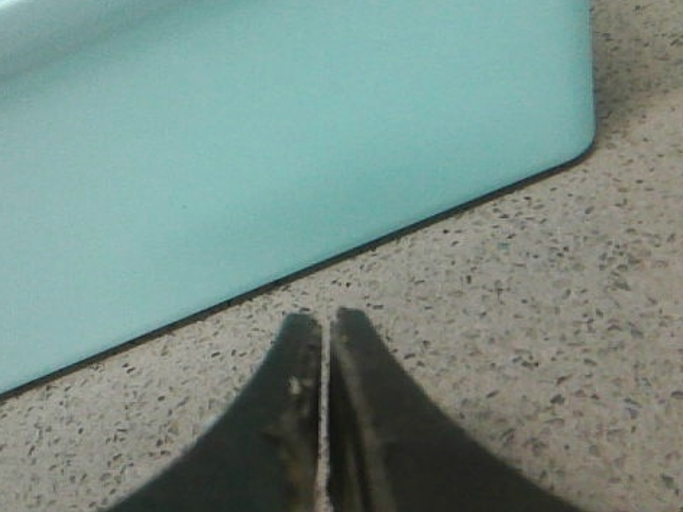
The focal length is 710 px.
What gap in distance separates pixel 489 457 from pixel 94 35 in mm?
117

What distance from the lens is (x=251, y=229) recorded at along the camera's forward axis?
19.1 cm

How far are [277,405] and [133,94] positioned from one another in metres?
0.10

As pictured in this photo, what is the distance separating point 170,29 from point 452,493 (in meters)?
0.12

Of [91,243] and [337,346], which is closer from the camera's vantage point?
[337,346]

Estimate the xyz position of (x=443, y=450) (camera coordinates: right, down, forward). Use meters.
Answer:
(0.010, 0.020, 0.076)

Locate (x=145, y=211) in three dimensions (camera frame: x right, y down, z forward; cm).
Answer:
(-5.0, -1.1, 17.9)

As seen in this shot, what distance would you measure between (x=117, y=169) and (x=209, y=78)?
0.03 meters

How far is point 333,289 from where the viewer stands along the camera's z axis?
0.669 feet

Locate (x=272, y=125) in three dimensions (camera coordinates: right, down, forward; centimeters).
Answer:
(-1.7, -3.2, 17.0)

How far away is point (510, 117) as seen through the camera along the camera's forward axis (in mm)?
187

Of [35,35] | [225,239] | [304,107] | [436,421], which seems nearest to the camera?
[436,421]

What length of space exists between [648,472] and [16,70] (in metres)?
0.15

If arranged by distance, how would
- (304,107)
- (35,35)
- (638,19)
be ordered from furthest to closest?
(638,19)
(304,107)
(35,35)

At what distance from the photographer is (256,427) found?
0.08m

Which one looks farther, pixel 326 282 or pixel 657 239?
pixel 326 282

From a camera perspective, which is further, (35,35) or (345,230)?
(345,230)

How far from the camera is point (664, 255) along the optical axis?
176 millimetres

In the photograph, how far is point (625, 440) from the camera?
0.482ft

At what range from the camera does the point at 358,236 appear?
8.00 inches

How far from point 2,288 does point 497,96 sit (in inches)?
5.40

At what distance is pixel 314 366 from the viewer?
9.5cm

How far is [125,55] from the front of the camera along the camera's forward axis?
0.15 m
